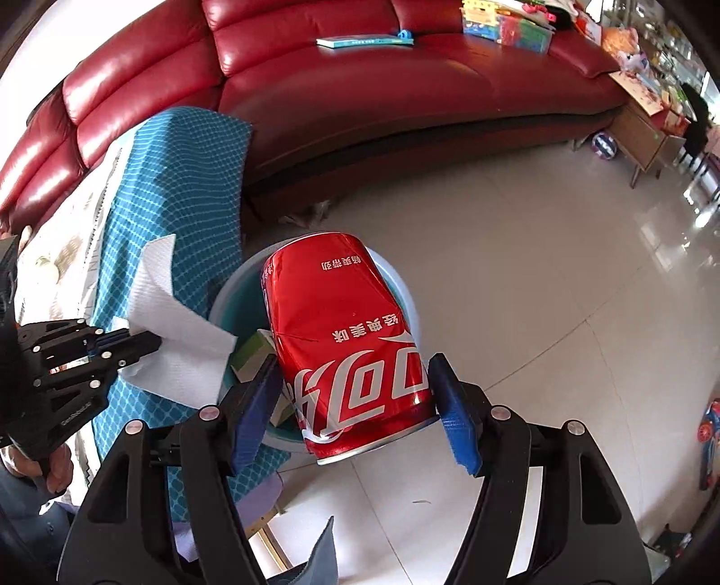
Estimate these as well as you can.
- The white paper towel and the red soda can: which is further from the camera?
= white paper towel
- Does the red soda can stretch wider than 4cm?
= yes
- How far off is the red soda can located at (348, 356) from the teal bucket located at (238, 311) in centimetres? Just the number.
= 25.5
